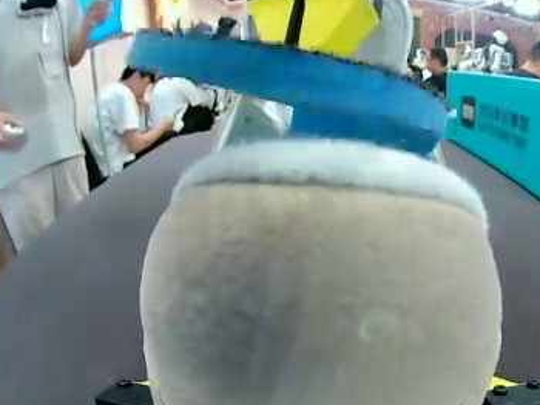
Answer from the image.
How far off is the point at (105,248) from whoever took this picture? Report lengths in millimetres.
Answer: 301
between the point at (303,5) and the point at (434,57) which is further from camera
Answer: point at (434,57)
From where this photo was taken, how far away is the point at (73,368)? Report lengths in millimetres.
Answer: 155
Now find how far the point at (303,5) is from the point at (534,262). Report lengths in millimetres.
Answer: 237
